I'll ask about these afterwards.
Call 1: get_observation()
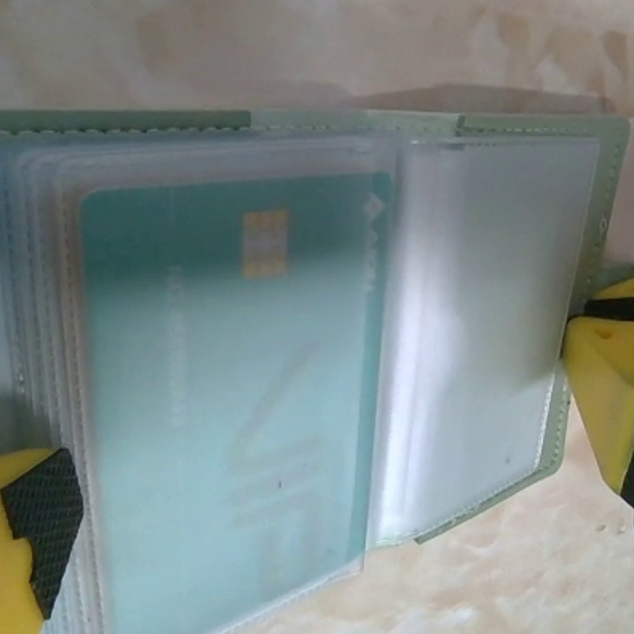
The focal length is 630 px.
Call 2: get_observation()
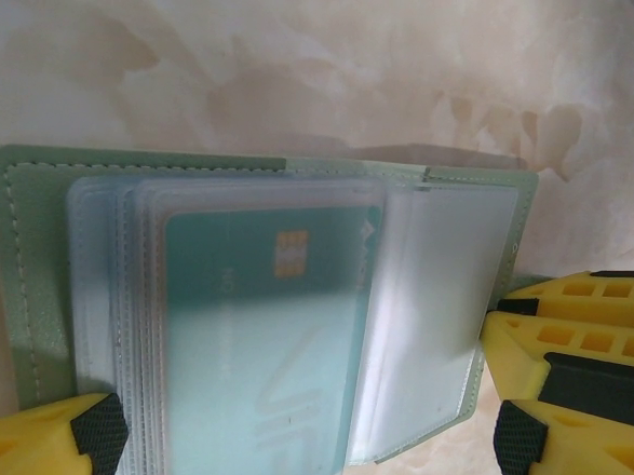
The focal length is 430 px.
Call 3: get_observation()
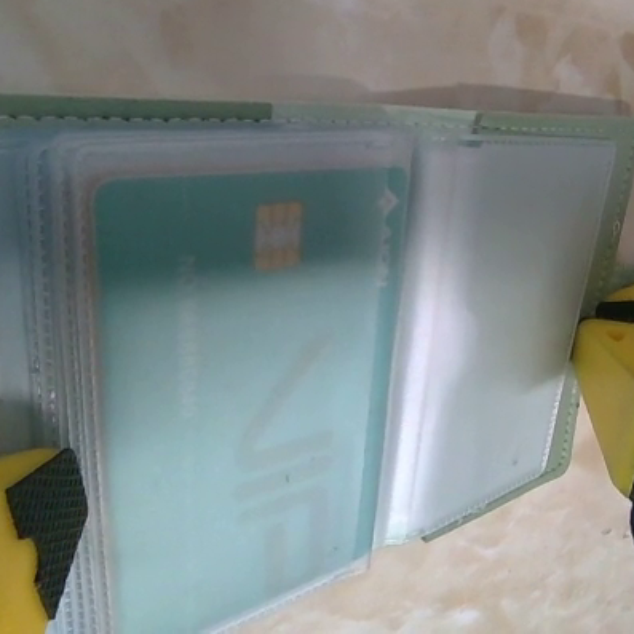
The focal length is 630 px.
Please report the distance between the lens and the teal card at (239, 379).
112 mm.
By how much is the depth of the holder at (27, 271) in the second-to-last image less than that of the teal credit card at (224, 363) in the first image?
30 mm.
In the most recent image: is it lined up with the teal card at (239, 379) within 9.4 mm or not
No.
